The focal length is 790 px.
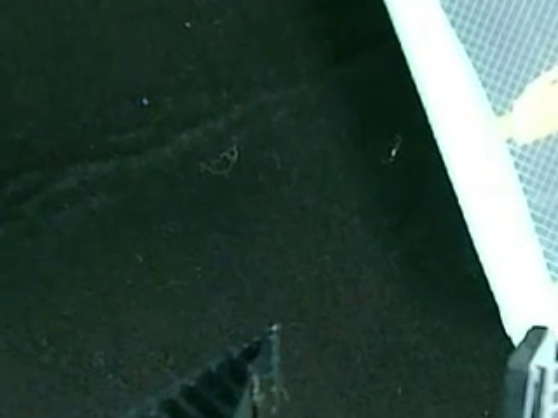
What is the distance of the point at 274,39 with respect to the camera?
20.7cm

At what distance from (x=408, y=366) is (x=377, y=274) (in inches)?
1.06

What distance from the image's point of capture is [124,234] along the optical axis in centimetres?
21.8

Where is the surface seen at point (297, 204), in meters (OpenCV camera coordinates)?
(0.005, -0.001, 0.210)

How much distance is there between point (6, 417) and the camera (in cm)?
22.9

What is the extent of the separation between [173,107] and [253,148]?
0.078 feet

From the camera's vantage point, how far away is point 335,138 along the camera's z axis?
20.6cm

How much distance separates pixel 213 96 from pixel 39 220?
5.9 centimetres

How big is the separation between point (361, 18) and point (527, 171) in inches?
2.26

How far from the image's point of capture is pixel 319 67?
0.672 feet

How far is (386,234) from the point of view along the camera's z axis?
20.7 cm

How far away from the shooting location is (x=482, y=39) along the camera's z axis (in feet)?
0.635

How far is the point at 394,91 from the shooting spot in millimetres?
202

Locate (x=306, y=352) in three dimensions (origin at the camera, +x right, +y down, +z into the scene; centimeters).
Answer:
(0.7, 3.9, 21.4)

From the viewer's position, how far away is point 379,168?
0.205 metres

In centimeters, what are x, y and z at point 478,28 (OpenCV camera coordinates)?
(4.9, -4.5, 19.3)

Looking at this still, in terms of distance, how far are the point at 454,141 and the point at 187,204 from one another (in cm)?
7.4

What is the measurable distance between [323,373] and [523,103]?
8.9 centimetres
